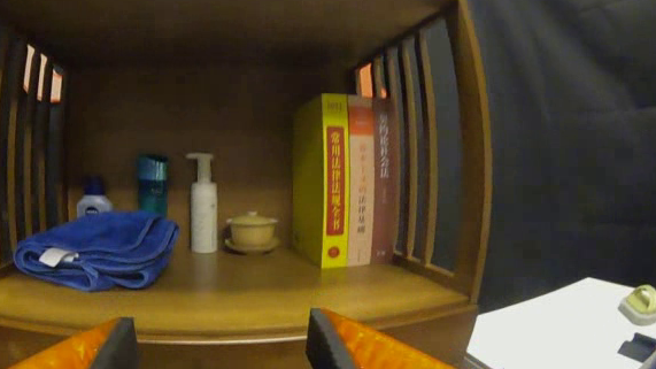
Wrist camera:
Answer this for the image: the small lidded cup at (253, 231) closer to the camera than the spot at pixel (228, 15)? no
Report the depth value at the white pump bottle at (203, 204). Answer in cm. 61.6
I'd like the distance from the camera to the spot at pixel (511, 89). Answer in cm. 135.7
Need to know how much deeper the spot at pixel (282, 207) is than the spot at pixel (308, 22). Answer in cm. 21.4
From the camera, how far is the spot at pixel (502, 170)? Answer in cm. 137.7
